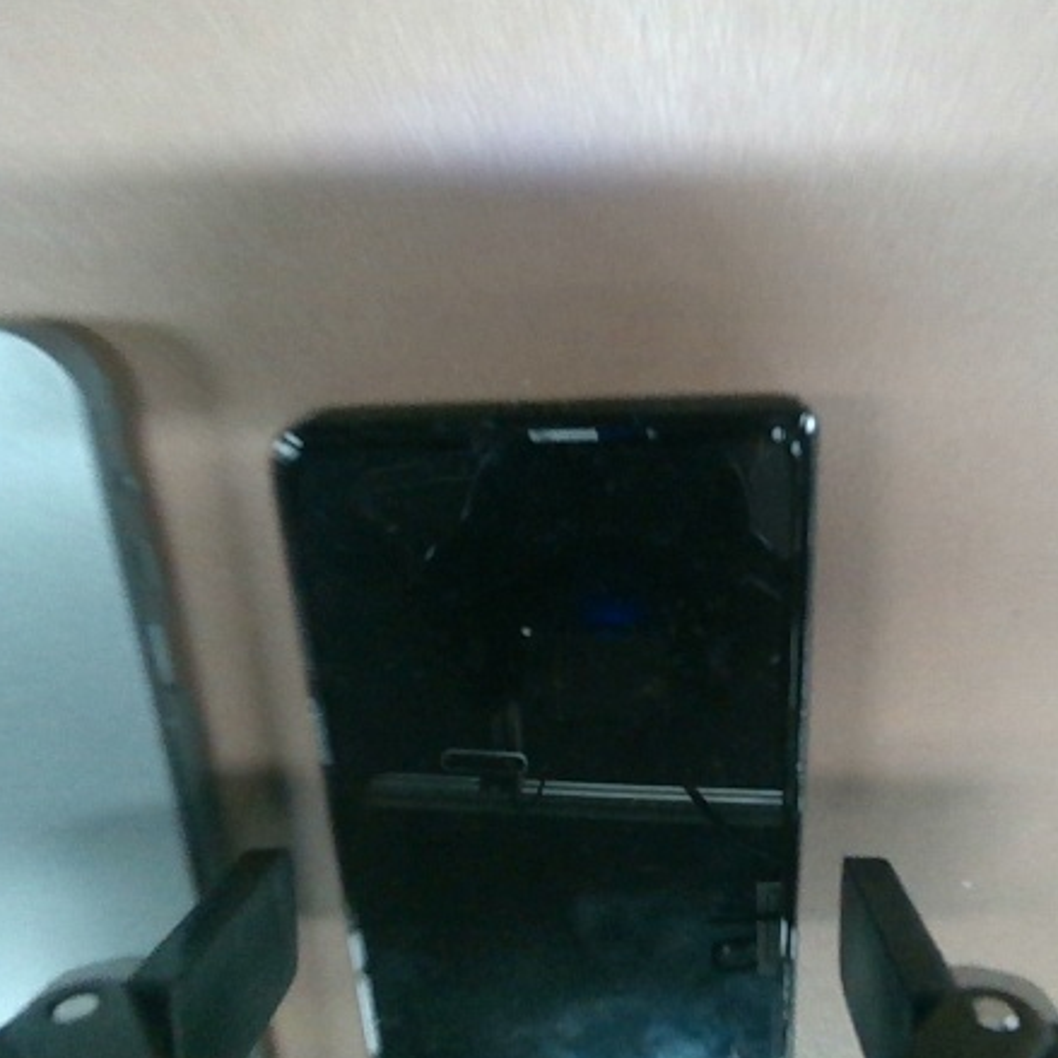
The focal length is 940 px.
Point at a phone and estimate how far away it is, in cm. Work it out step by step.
Location: (550, 596)
Endpoints: (325, 760), (802, 753)
Size in pixels = √((802 - 325)² + (760 - 753)²) = 477 px
True size ≈ 6.7 cm
Depth = focal length · true size / size in pixels = 940 · 6.7 / 477 = 13.2 cm
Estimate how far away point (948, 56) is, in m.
0.113
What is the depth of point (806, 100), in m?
0.114
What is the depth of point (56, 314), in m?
0.122
